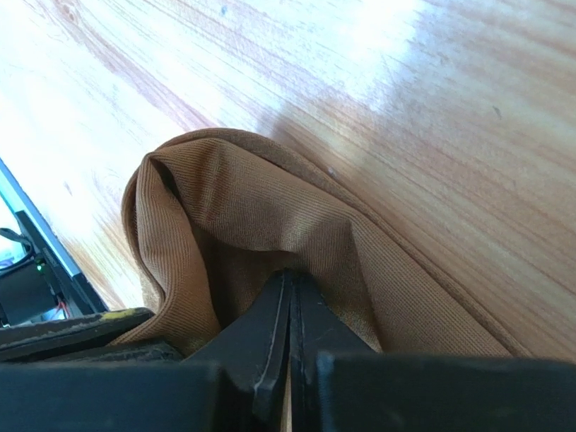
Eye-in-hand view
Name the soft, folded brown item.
A piece of cloth
Camera-to-napkin at x=206, y=209 range? Measure in metres.
0.137
Say the depth of the surface at x=556, y=129. Measure in metres.
0.079
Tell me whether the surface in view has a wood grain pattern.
Yes, the surface has a visible wood grain.
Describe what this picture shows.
A brown cloth lies bunched up on a light wooden surface, with dark gripper parts in the foreground.
Along the viewing direction, how far away is the surface at x=553, y=354? Measure in metres.
0.095
Is it the case that the surface at x=120, y=225 lies farther from the camera than the surface at x=37, y=333?
yes
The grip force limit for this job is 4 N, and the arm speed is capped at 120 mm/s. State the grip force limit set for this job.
The grip force limit is 4 N.
